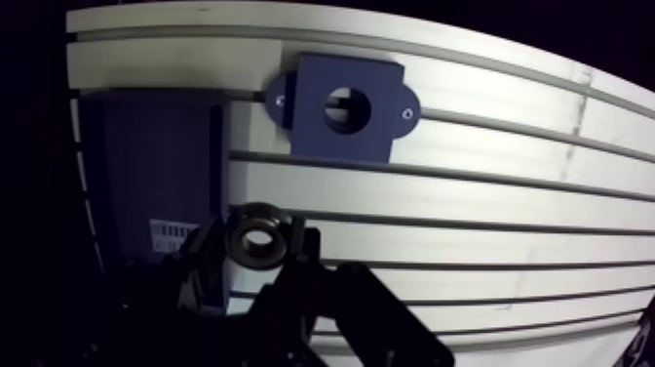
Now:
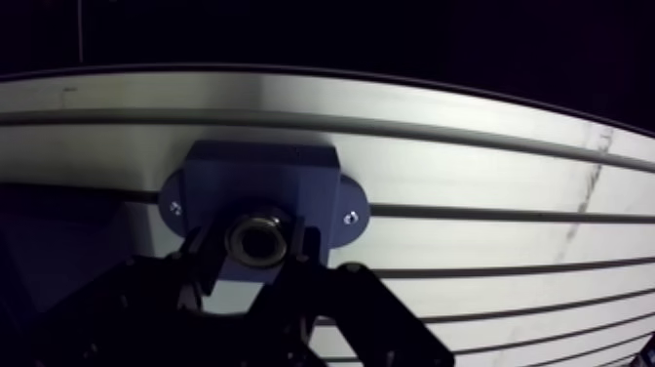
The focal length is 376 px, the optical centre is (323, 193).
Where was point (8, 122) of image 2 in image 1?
[133, 37]
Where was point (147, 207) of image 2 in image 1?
[251, 105]
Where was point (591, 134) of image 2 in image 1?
[574, 70]
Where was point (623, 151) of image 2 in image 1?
[603, 88]
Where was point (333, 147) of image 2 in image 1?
[396, 61]
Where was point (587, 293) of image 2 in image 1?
[591, 219]
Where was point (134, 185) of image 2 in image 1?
[244, 86]
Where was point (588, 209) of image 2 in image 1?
[581, 133]
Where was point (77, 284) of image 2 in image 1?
[168, 181]
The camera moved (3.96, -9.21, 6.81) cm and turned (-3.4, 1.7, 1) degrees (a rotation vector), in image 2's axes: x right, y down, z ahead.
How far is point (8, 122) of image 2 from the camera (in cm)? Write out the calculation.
In image 1: (133, 37)
Lens distortion: too large to triangulate
Depth by eye ~ 17.3 cm
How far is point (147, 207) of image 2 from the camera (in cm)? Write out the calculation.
In image 1: (251, 105)
Lens distortion: too large to triangulate
Depth by eye ~ 20.6 cm
